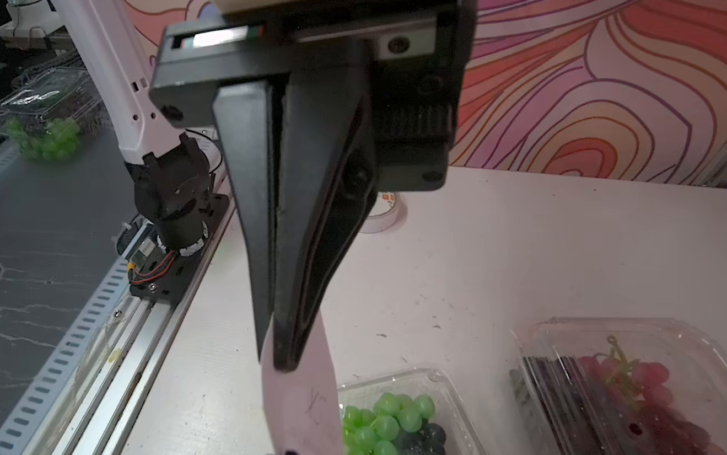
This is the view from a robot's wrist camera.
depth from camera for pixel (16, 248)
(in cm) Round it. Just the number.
44
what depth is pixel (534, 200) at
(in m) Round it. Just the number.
0.62
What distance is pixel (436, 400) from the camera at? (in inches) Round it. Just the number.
13
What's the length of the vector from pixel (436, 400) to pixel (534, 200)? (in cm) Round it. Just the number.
38
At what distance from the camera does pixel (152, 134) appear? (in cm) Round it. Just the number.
36
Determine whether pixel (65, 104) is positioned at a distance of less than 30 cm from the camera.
No
